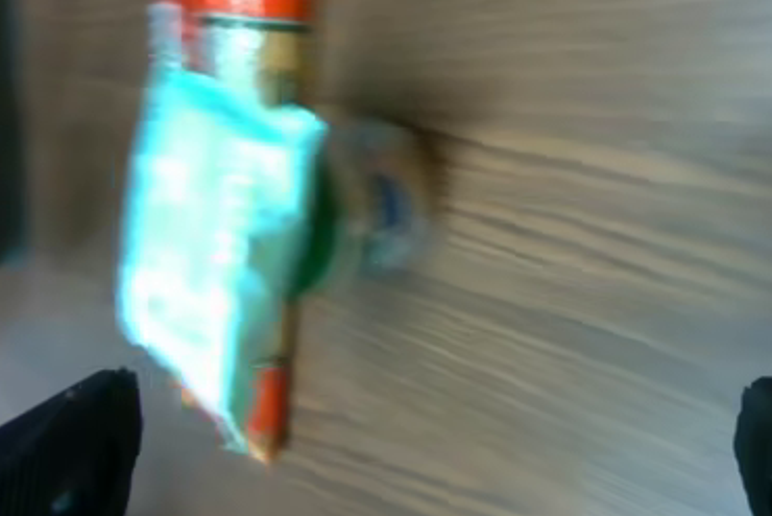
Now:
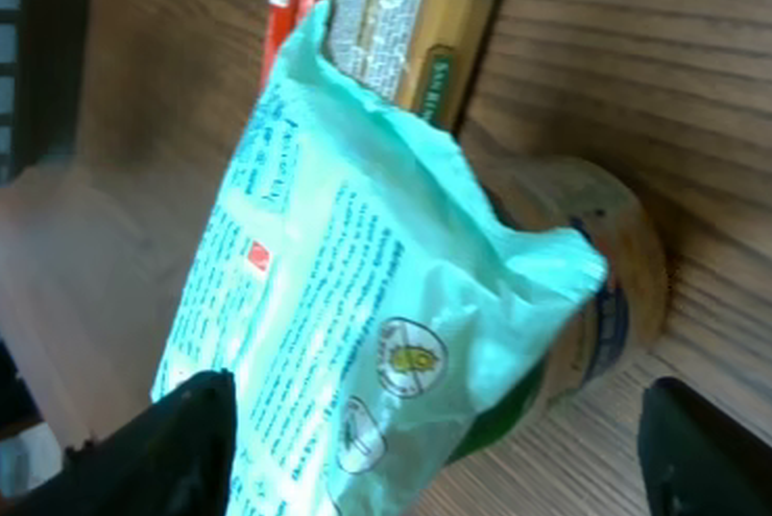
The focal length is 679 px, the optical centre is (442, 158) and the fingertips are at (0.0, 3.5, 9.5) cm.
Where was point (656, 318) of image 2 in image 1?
[429, 198]
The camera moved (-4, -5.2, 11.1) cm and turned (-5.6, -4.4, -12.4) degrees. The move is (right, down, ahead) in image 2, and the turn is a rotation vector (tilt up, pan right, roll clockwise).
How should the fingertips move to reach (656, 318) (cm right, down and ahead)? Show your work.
Same point in image 1: (429, 198)
Lens distortion: small
With the camera's turn undone = (429, 198) rotated by (5.6, 4.4, 12.4) degrees = (480, 134)
Shift in y = 134 - 318 = -184 px
Pixels from centre = 134 - 158 = -24 px
Depth = (focal length * move down - pixels from centre * move ahead) / shift = (679 * (-5.2) - (-24) * 11.1) / (-184) = (-3530.8 - (-266.4)) / (-184) = -3264.4 / (-184) = 17.7 cm
Right of the camera = (x - centre x) * depth / focal length = (656 - 442) * 17.7 / 679 = 5.6 cm
Down from the camera = (y - centre y) * depth / focal length = (318 - 158) * 17.7 / 679 = 4.2 cm
Offset = (right, down, depth) - fingertips = (5.6, 4.2, 17.7) - (0.0, 3.5, 9.5) = (5.6, 0.7, 8.2) cm
If I closed now, would that point be between the fingertips? no
